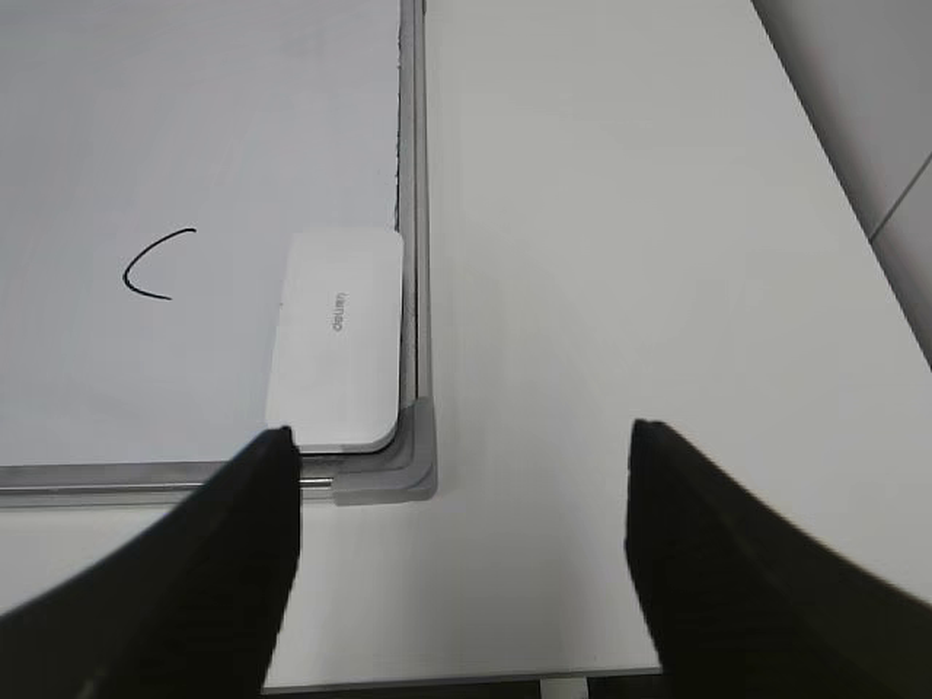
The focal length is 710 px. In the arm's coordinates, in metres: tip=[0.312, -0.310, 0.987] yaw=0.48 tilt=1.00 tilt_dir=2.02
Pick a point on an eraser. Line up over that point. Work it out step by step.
Eraser: pixel (338, 338)
Spot straight below the gripper: (432, 661)
Error right in the picture: about -0.048 m
Error up in the picture: about 0.141 m
Picture right, in the arm's axes = (cos(yaw), sin(yaw)) = (cos(0.48), sin(0.48)) = (0.887, 0.462)
Picture up, in the arm's axes = (-sin(yaw), cos(yaw)) = (-0.462, 0.887)
Move = error right * picture right + error up * picture up = -0.048 * (0.887, 0.462) + 0.141 * (-0.462, 0.887) = (-0.108, 0.103) m
Goal = tip + move = (0.312, -0.310) + (-0.108, 0.103) = (0.204, -0.207) m
Distance to move = sqrt((-0.108)^2 + 0.103^2) = 0.149 m
Already lined up (within 0.02 m)? 0.149 >= 0.02, so no
